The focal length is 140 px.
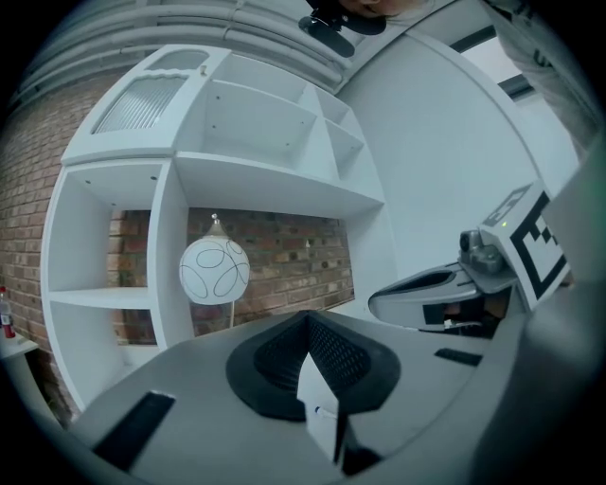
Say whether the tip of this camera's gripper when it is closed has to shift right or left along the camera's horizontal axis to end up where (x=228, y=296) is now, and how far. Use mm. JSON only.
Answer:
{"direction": "left", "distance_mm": 134}

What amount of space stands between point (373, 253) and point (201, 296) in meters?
0.64

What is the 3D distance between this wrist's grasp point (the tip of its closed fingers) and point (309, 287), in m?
0.55

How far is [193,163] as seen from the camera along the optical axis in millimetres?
220

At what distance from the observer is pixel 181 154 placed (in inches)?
7.67

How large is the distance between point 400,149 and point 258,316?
3.248 feet

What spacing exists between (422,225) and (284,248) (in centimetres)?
58.4

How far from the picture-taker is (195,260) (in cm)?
19.1

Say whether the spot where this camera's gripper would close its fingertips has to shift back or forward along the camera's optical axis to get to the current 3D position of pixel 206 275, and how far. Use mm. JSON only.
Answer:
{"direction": "forward", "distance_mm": 80}

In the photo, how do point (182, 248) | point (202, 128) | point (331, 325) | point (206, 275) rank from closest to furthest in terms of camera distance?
point (331, 325), point (206, 275), point (182, 248), point (202, 128)

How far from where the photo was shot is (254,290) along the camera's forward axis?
506mm

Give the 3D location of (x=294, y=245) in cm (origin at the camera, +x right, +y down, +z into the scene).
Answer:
(-4.7, 2.6, 63.2)

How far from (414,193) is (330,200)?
0.39 meters

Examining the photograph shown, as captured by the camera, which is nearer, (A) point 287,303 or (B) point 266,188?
(B) point 266,188

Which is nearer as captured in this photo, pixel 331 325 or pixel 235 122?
pixel 331 325

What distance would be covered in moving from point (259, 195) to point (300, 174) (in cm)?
14.2

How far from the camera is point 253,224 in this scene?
1.809ft

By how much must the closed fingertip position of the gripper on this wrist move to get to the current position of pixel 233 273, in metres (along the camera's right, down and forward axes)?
(-0.124, 0.001, 0.107)

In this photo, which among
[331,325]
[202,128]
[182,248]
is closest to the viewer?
[331,325]

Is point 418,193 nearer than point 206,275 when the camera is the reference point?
No

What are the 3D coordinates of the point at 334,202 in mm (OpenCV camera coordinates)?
(110, -139, 510)

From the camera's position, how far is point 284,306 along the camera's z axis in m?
0.55

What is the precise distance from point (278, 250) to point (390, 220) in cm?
48.8

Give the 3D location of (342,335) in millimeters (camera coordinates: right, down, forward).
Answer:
(20, 51, 66)

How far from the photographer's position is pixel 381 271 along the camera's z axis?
57.9 centimetres

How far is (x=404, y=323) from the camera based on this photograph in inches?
4.03

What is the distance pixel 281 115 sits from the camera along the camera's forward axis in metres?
0.42
